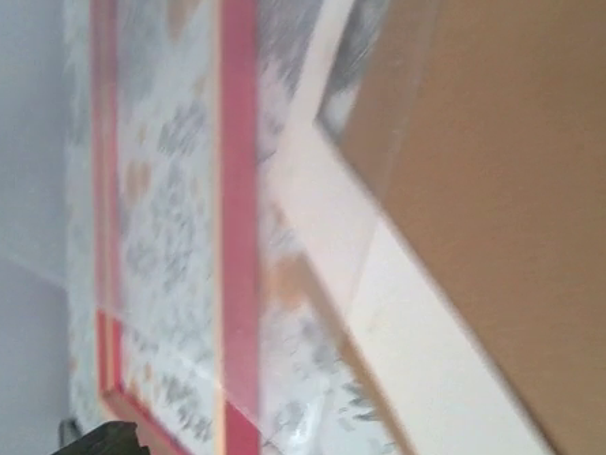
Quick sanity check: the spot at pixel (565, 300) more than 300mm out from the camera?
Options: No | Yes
No
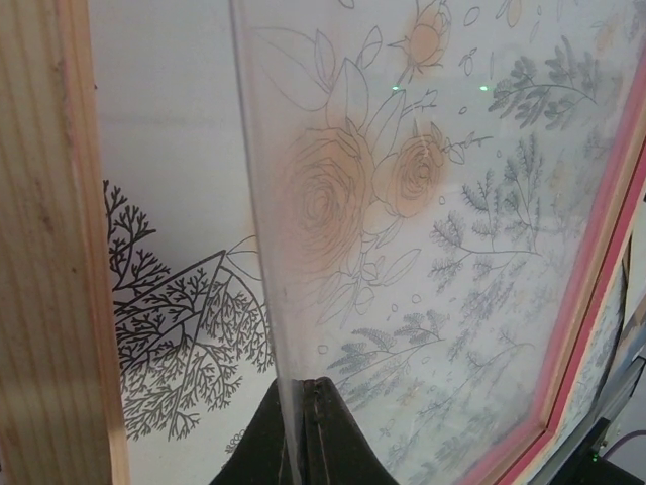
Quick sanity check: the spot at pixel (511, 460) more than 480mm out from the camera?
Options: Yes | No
No
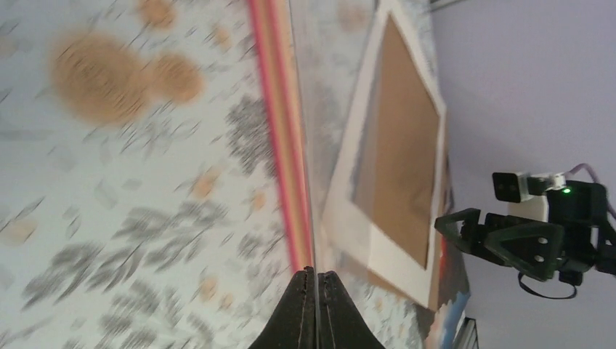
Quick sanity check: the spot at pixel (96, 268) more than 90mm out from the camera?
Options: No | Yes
Yes
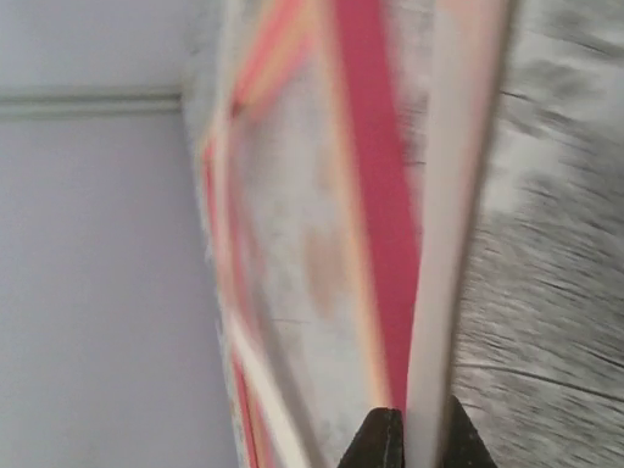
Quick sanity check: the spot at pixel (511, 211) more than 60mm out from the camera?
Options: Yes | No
Yes
